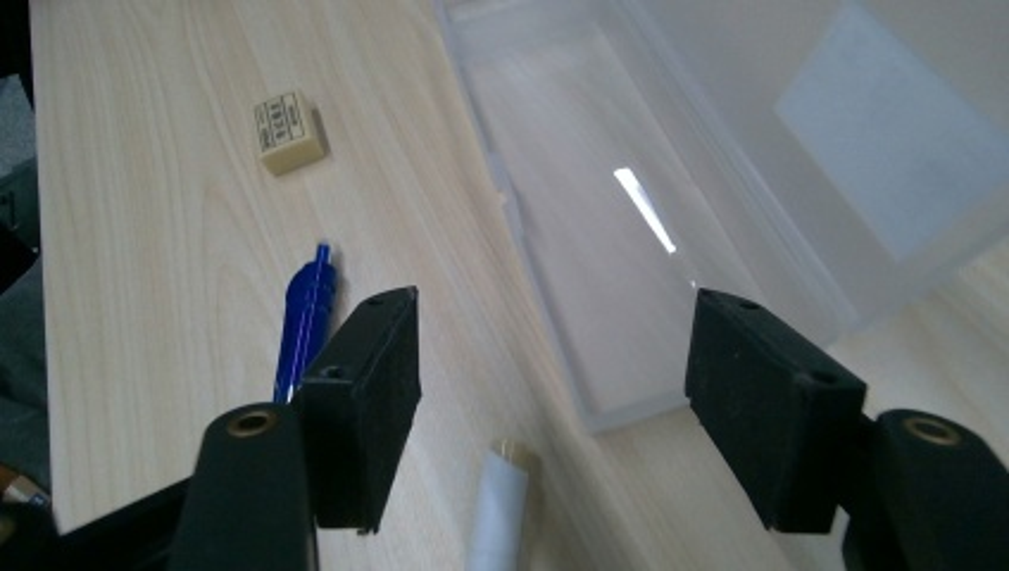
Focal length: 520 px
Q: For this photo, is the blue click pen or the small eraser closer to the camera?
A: The blue click pen.
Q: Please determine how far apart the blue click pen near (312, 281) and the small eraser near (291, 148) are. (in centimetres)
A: 6.3 cm.
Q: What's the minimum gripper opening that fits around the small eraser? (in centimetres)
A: 2.1 cm.
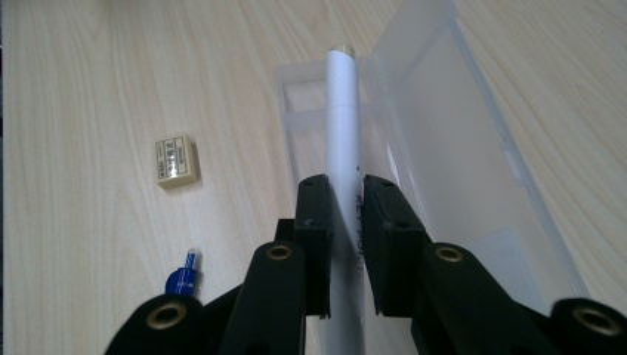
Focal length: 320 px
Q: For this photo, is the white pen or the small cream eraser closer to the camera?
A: The white pen.
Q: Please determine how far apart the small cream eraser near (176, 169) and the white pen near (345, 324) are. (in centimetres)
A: 15.9 cm.
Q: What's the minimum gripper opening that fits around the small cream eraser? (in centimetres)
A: 2.3 cm.
